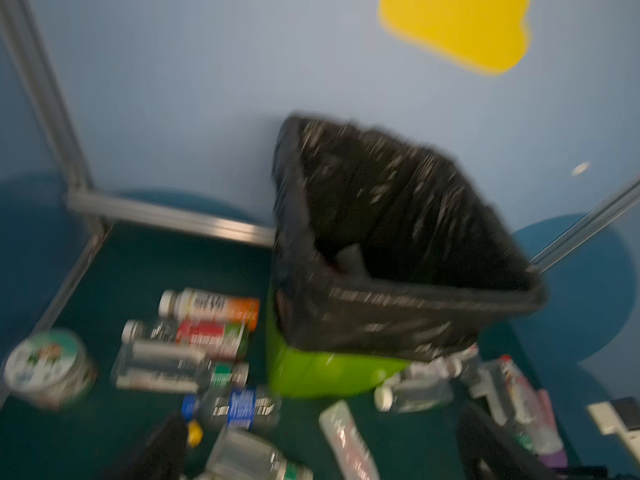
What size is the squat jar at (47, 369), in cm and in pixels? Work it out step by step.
Real size ≈ 10.7 cm
Endpoints: (30, 336), (66, 405)
Size in pixels = √((66 − 30)² + (405 − 336)²) = 78 px
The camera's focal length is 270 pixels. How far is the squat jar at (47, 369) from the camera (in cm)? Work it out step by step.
Depth = focal length × real size ÷ size in pixels = 270 × 10.7 ÷ 78 = 37.0 cm
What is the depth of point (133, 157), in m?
0.527
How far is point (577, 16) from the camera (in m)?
0.390
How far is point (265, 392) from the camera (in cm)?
45.2
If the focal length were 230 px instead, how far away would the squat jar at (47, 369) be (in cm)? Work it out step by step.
Depth = focal length × real size ÷ size in pixels = 230 × 10.7 ÷ 78 = 31.6 cm
